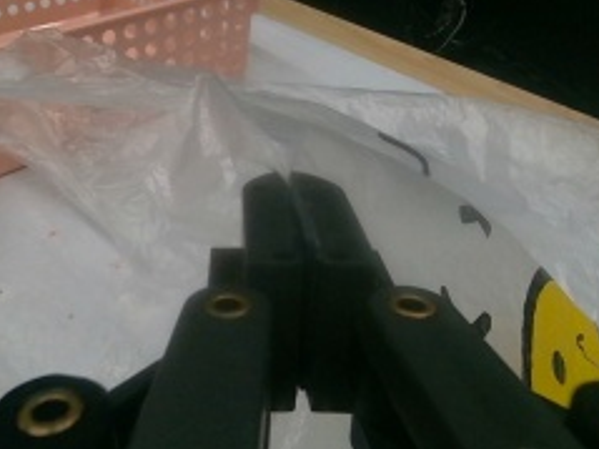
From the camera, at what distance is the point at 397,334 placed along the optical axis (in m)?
0.068

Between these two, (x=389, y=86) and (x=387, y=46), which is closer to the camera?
(x=389, y=86)

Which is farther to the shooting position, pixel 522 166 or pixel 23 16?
pixel 23 16

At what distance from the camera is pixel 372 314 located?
73 millimetres

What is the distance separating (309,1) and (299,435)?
1347 millimetres

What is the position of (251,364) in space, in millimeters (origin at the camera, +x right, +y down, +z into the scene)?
(-5, 16, 62)

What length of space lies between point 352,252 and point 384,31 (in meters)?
1.572

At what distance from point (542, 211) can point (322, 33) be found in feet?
0.989

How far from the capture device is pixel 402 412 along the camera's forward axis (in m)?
0.063

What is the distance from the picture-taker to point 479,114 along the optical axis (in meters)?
0.357

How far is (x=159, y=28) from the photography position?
12.98 inches

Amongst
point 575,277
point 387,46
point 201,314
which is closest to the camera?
point 201,314

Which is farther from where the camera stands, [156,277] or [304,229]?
[156,277]

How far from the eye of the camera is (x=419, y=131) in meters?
0.361

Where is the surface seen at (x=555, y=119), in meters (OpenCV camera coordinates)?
(0.156, -0.065, 0.348)

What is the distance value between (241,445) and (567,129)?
34.4 cm

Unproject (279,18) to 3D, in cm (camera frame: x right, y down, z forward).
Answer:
(-2.1, -21.1, 55.1)

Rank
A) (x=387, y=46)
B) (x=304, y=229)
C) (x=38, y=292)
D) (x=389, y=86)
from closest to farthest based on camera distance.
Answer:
(x=304, y=229) → (x=38, y=292) → (x=389, y=86) → (x=387, y=46)

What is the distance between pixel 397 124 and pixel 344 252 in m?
0.298

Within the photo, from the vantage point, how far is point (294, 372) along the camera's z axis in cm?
8.4

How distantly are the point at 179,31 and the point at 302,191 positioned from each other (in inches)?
10.94

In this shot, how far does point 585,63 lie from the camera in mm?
1583

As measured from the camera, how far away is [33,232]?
0.274 metres
